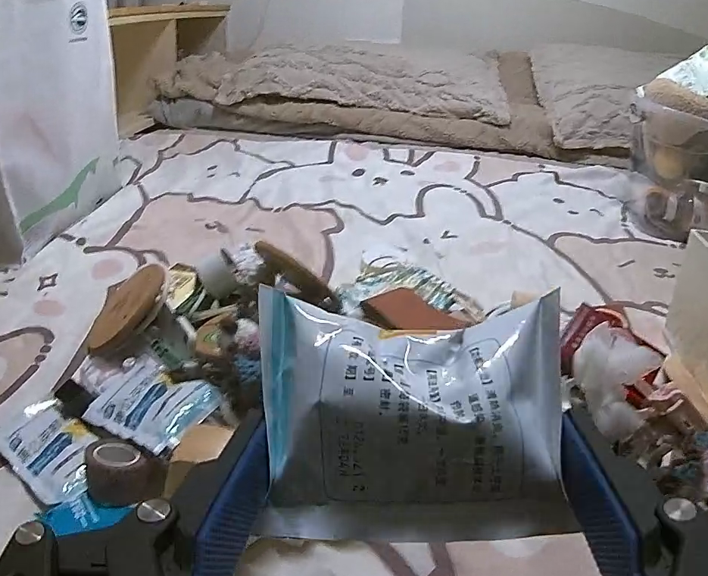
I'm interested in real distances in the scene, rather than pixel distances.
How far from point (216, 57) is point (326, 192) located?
70.4 cm

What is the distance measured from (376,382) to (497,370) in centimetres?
3.0

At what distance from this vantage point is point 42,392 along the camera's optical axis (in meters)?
0.312

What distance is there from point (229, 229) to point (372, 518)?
530 mm

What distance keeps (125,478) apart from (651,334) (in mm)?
468

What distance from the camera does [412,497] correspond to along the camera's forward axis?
0.336ft

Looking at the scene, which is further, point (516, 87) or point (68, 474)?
point (516, 87)

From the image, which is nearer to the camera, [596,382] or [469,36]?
[596,382]

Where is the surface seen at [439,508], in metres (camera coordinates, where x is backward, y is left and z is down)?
(-0.101, -0.019, 0.053)

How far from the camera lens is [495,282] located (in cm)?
48.6

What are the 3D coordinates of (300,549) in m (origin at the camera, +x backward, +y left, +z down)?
(-0.226, 0.033, 0.142)

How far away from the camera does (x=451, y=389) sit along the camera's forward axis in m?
0.107

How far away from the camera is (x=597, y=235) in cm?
59.9

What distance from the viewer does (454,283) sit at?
48.4cm

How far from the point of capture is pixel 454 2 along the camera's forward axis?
1167 mm

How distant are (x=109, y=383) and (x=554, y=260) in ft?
1.629

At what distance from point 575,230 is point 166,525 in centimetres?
65.4

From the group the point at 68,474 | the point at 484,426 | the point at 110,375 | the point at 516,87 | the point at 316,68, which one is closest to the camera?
the point at 484,426

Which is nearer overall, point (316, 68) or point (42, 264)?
point (42, 264)

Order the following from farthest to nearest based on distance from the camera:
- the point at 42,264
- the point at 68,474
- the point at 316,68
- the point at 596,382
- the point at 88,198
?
the point at 316,68, the point at 88,198, the point at 42,264, the point at 596,382, the point at 68,474

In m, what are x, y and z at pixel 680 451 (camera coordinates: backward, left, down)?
(-0.261, -0.234, 0.120)

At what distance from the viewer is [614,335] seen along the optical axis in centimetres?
29.0

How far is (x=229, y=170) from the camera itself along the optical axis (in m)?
0.769
